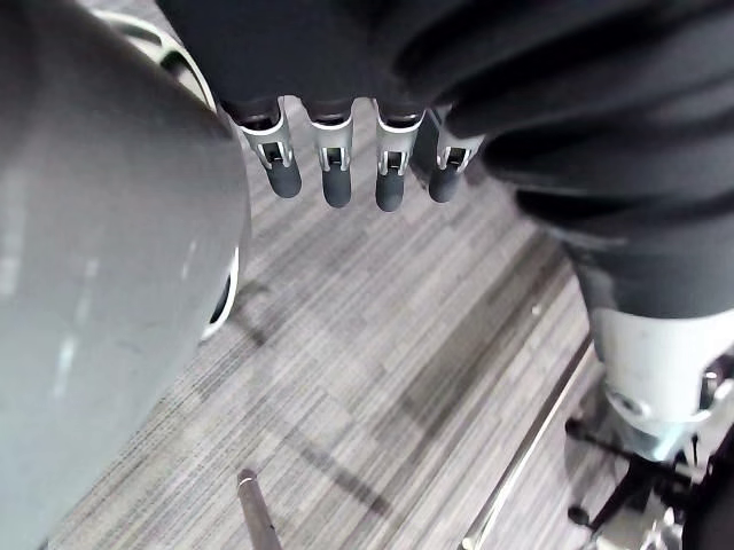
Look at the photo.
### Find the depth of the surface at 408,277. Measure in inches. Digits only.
29.7

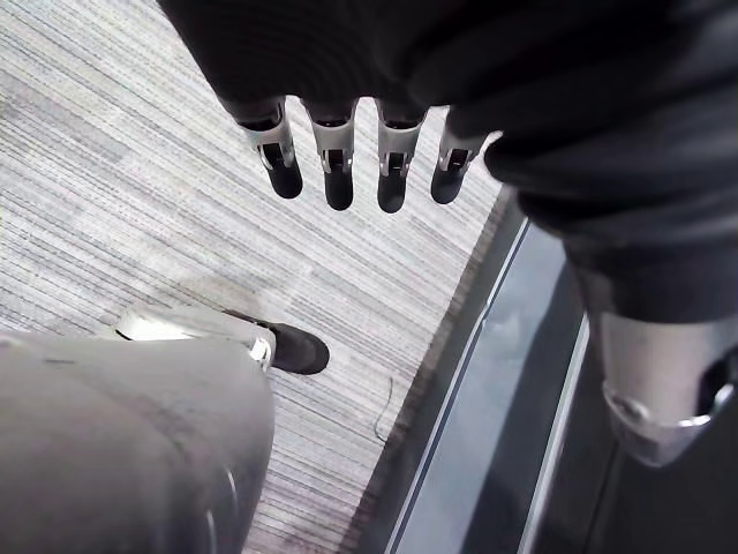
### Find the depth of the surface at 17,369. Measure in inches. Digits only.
4.3

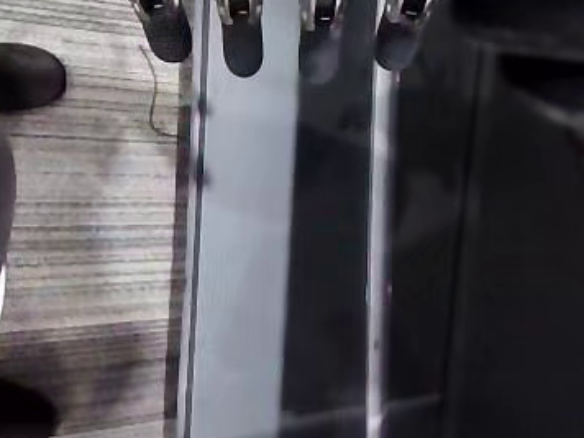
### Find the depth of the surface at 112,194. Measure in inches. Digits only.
22.8

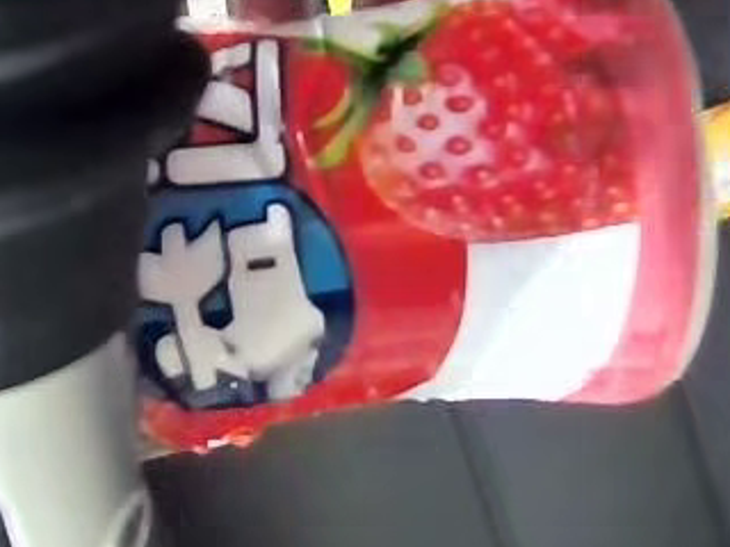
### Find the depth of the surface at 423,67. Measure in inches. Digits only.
3.6

